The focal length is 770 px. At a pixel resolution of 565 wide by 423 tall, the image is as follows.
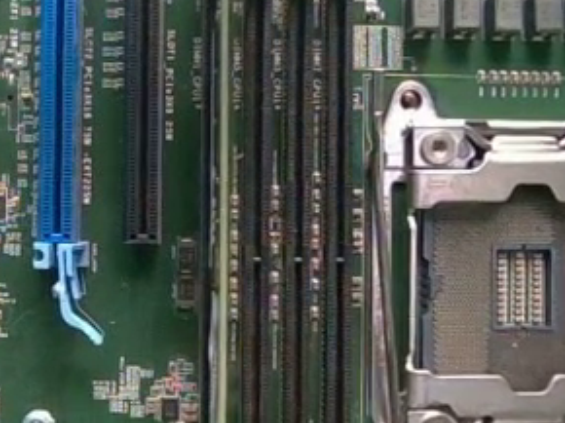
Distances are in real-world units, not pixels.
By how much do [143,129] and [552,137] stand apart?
0.103 m

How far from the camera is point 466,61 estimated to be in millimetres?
203

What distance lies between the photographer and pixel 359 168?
19.8cm

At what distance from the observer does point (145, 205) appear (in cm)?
18.6

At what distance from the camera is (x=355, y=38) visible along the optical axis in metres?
0.199

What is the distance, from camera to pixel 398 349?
0.644 ft

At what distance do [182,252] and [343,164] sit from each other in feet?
0.151

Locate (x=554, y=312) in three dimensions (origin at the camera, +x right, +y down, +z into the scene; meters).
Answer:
(0.068, 0.026, 0.201)

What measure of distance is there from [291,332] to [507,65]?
8.8 centimetres

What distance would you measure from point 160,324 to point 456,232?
0.078m

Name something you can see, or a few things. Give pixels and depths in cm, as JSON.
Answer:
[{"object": "empty processor socket", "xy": [523, 277], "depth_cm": 20.0}, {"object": "motherboard", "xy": [63, 418], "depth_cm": 18.6}]

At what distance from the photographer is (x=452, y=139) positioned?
0.197m

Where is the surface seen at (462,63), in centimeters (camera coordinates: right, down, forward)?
(4.5, -3.8, 20.3)

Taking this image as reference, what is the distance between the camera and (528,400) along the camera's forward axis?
19.7 cm

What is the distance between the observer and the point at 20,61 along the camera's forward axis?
18.8 cm
